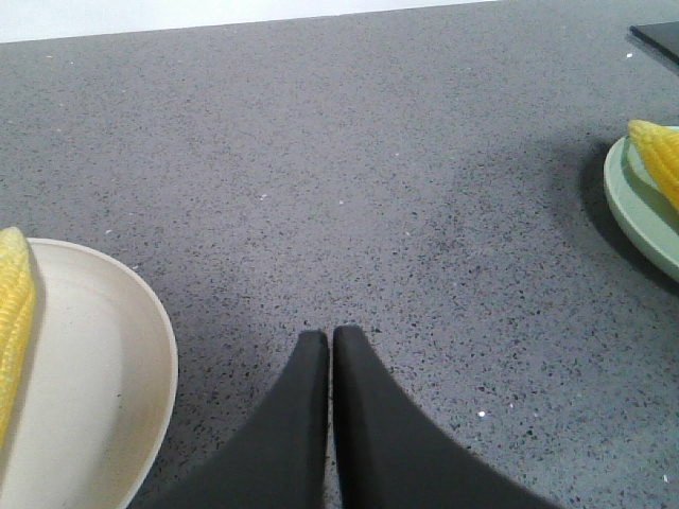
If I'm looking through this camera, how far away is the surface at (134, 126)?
Looks like 0.428 meters.
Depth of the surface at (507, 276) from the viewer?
About 0.354 meters.
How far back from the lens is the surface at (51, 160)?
Roughly 0.392 meters.
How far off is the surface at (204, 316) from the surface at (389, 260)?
Best guess: 0.127 meters.
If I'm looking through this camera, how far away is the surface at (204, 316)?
Estimated at 0.311 meters.
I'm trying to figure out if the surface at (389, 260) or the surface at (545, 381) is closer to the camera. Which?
Looks like the surface at (545, 381).
